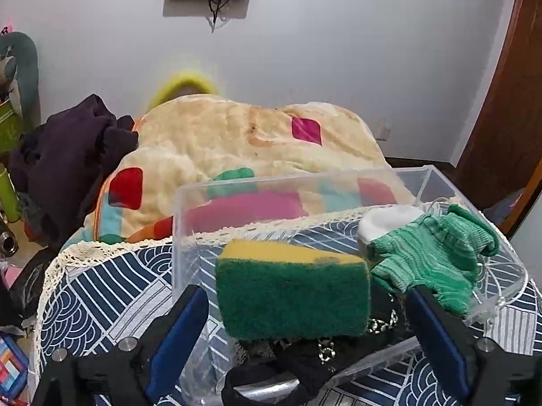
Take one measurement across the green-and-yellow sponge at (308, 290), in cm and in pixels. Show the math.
Actual size ≈ 6.1 cm
Endpoints: (215, 290), (370, 290)
Size in pixels = 370 − 215 = 155 px
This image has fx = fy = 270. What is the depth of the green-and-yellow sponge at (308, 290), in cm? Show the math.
Distance from the camera = focal length × actual size / size in pixels = 270 × 6.1 / 155 = 10.6 cm
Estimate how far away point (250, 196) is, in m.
0.226
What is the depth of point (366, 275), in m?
0.101
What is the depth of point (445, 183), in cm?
25.8
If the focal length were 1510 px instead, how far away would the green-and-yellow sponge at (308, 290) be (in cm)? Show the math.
Distance from the camera = focal length × actual size / size in pixels = 1510 × 6.1 / 155 = 59.4 cm
